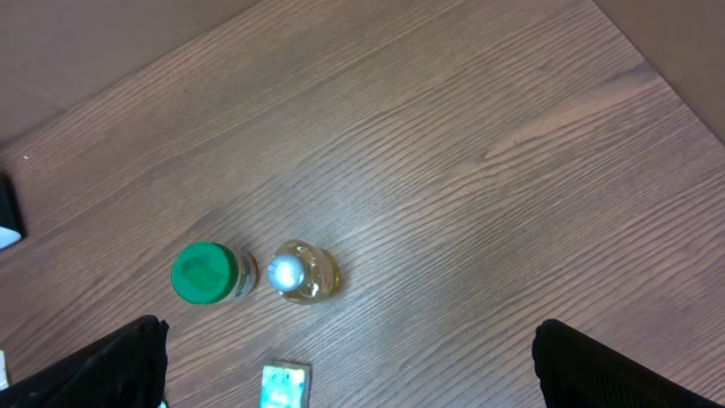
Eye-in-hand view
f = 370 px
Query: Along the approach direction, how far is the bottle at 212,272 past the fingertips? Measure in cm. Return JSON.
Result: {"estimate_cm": 24.8}
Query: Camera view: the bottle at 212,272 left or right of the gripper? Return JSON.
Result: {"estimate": "left"}
